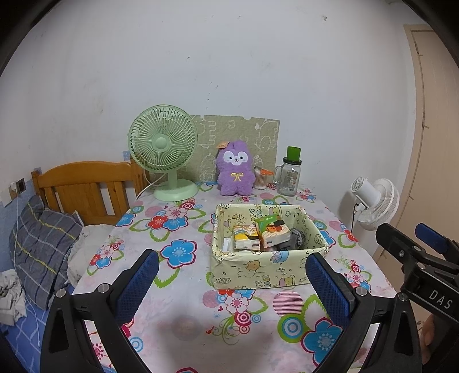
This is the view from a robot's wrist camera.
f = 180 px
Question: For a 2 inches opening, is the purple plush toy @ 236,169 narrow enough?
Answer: No

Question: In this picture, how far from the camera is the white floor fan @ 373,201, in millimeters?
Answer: Looks like 650 millimeters.

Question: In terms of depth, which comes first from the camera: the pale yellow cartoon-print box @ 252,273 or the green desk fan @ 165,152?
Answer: The pale yellow cartoon-print box is closer.

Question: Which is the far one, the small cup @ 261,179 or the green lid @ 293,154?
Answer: The small cup, it's more distant.

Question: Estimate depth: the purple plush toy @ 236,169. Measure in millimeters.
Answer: Maybe 624 millimeters.

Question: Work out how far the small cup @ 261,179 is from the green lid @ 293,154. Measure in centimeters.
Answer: approx 16.6 centimeters

